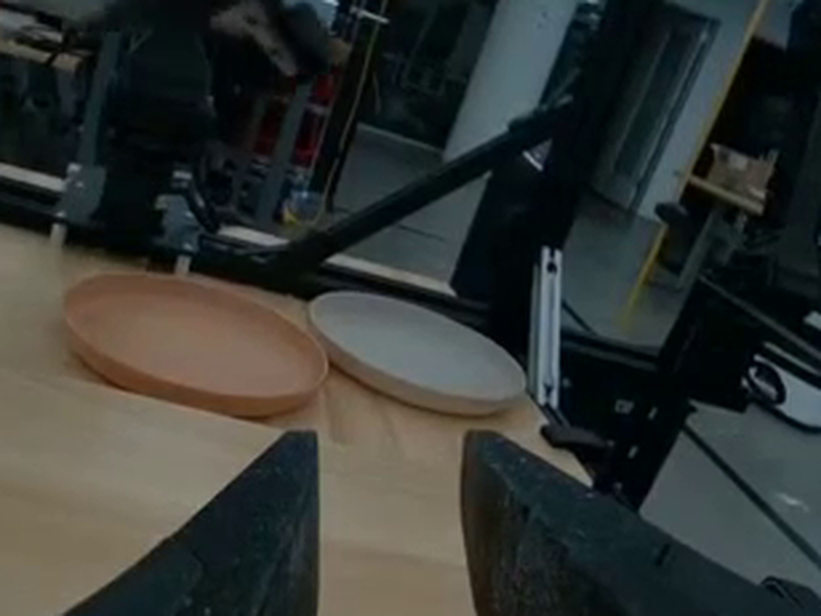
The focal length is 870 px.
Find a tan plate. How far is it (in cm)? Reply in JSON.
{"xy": [195, 348], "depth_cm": 62.8}
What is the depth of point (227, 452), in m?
0.43
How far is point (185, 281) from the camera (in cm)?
69.6
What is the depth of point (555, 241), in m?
0.82
